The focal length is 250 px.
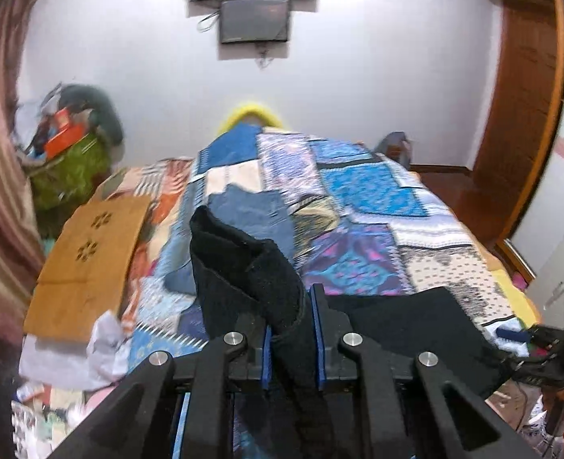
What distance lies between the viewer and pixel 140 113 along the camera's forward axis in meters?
1.255

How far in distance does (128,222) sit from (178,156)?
3.385 ft

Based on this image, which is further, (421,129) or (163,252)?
(421,129)

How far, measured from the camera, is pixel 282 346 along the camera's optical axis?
0.281 feet

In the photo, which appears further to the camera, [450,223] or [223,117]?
[223,117]

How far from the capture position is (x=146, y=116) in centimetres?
127.8

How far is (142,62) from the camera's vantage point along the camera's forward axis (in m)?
1.051

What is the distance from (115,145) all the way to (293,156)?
1301mm

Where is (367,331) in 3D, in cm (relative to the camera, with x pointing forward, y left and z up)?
(26.3, -10.0, -12.1)

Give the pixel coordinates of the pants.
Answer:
[253, 276]

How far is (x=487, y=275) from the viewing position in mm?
387

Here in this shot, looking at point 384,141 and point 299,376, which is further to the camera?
point 384,141

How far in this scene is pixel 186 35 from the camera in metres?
1.021

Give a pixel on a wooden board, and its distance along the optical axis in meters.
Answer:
[88, 263], 0.487 meters

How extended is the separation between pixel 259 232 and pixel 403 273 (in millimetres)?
307

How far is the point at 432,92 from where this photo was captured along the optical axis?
4.740 ft

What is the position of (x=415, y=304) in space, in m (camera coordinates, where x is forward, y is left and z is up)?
(0.301, -0.188, -0.107)

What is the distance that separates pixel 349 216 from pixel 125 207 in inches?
26.10

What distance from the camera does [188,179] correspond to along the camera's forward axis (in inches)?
28.47
